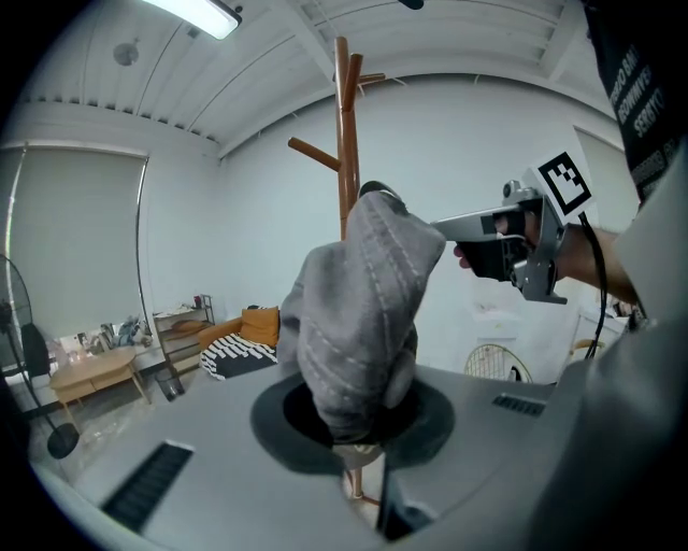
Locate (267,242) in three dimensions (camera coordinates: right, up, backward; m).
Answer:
(-0.816, 0.341, -1.591)

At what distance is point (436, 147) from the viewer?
903 millimetres

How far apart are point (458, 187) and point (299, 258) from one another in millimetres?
1388

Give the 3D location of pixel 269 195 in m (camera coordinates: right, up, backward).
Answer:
(-0.807, 0.855, -1.539)

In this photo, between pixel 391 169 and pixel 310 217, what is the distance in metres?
0.780

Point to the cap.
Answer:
(360,313)

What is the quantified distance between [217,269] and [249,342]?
3.981 ft

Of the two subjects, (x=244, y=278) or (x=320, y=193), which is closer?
(x=320, y=193)

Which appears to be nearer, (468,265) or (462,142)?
(468,265)

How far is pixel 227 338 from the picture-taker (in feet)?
4.577

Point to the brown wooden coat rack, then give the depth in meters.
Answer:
(345,140), 0.209 meters

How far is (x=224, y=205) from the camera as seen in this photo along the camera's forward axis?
73.34 inches

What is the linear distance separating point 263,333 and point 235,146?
8.003ft

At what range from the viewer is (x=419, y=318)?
3.489 feet

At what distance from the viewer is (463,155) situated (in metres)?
0.834

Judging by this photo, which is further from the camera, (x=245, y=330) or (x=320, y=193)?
(x=245, y=330)

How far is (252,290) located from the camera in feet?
5.704

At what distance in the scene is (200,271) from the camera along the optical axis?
1666mm

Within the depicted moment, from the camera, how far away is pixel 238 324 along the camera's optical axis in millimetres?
1556
